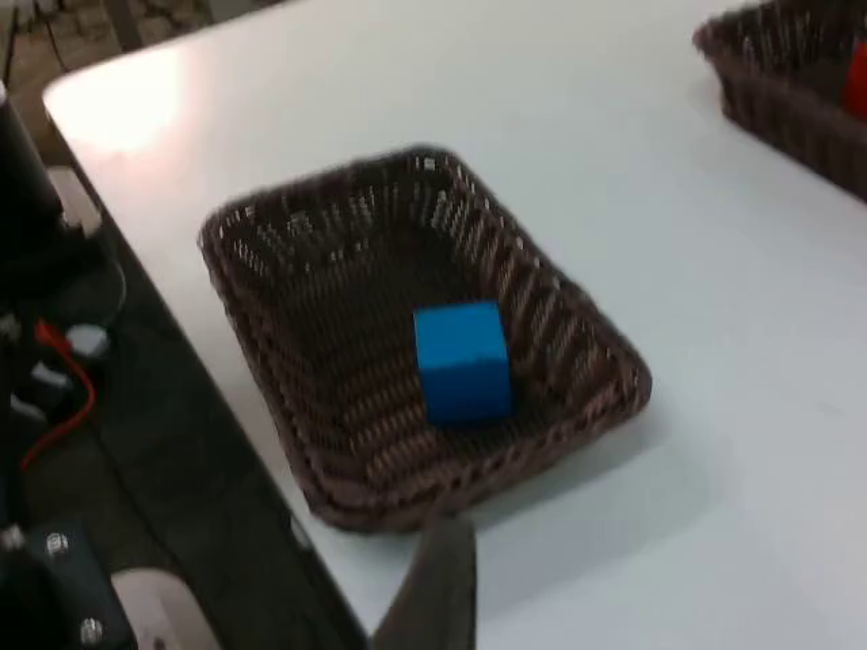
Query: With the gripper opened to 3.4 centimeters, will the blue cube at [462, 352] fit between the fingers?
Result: no
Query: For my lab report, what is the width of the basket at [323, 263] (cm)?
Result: 18.8
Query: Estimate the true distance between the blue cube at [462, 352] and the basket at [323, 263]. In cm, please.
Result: 18.7
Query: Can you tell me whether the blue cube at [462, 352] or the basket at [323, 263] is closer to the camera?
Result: blue cube
